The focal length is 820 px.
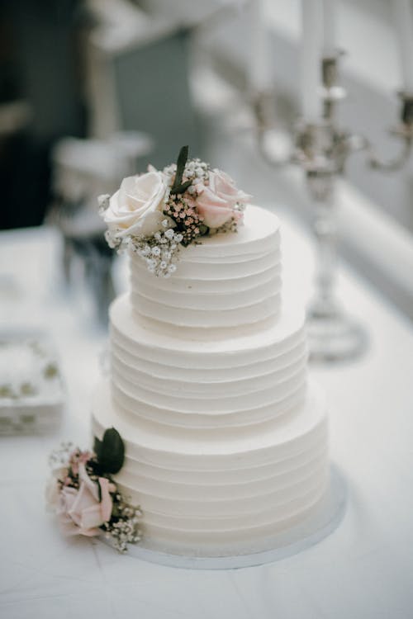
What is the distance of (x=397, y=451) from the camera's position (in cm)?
246

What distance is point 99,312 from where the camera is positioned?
10.6ft

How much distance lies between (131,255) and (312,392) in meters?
0.63

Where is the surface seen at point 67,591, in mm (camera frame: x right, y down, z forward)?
(-321, 651, 1891)

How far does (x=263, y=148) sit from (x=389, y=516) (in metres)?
1.60

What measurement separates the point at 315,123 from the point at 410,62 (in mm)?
360

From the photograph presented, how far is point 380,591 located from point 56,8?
714 centimetres

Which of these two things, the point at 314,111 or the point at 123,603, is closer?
the point at 123,603

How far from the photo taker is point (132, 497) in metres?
2.05

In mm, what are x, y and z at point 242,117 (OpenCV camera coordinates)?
(311, -1663, 7094)

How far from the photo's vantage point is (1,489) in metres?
2.28

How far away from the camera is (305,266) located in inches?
147

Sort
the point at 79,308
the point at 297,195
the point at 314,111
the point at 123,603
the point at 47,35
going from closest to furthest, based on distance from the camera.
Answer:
the point at 123,603 < the point at 314,111 < the point at 79,308 < the point at 297,195 < the point at 47,35

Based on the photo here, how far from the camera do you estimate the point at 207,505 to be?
197 cm

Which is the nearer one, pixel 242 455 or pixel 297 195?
pixel 242 455

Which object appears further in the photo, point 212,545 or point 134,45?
point 134,45

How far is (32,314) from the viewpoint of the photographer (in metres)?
3.40

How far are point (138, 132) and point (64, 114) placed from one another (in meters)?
1.67

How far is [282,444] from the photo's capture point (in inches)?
77.7

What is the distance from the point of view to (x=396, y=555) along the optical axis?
2.00m

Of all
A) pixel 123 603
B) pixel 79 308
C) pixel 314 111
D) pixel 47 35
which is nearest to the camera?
pixel 123 603

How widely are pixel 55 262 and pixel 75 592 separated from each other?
220 centimetres

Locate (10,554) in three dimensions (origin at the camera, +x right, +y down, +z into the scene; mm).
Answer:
(-484, 604, 2020)
